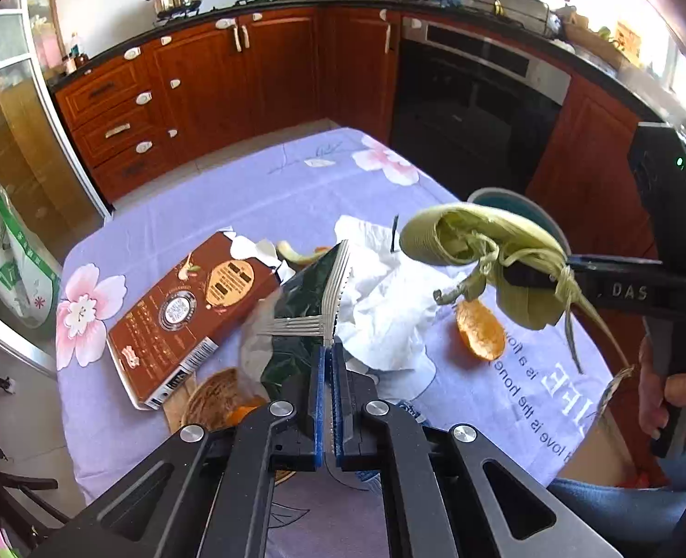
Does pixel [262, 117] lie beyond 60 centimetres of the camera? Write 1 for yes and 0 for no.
1

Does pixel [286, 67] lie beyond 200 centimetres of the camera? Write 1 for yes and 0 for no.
0

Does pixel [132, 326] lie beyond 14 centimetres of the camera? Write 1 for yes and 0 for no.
1

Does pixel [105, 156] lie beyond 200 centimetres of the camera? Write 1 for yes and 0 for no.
0

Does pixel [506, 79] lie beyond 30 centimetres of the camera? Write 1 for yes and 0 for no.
1

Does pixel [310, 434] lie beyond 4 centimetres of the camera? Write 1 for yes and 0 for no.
1

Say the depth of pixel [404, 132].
99.3 centimetres

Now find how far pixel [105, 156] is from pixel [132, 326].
118.7 centimetres

